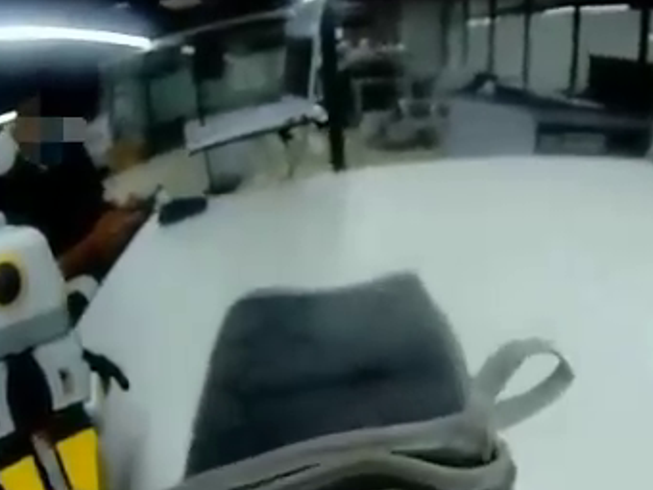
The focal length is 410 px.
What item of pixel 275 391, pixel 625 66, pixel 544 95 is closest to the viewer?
pixel 275 391

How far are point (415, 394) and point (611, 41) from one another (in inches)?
171.64

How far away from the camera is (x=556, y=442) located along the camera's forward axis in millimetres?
197

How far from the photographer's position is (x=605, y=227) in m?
0.463

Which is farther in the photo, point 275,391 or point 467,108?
point 467,108

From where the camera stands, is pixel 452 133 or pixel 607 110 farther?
pixel 452 133

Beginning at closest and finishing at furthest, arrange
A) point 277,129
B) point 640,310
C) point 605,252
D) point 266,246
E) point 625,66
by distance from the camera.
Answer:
1. point 640,310
2. point 605,252
3. point 266,246
4. point 277,129
5. point 625,66

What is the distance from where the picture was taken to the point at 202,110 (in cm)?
415.7

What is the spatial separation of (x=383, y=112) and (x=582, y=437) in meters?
4.537

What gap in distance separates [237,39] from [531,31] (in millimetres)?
3320

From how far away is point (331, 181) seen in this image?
30.30 inches

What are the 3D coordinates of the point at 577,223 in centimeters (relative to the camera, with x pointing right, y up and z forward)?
(33.3, 4.2, 48.0)

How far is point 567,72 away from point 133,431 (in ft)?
15.875

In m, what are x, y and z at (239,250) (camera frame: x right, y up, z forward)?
(-0.116, -0.004, 0.536)

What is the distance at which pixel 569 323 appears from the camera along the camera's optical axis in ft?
0.980

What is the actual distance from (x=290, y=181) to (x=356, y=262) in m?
0.399

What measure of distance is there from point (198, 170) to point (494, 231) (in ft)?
13.447

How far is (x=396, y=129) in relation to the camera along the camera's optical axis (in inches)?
157.39

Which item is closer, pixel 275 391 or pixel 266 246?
pixel 275 391

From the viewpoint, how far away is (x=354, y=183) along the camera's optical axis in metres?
0.730

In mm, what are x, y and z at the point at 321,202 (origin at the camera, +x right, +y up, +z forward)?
(-9, 68, 660)

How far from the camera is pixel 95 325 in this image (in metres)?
0.435

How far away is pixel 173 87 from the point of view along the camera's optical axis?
158.16 inches
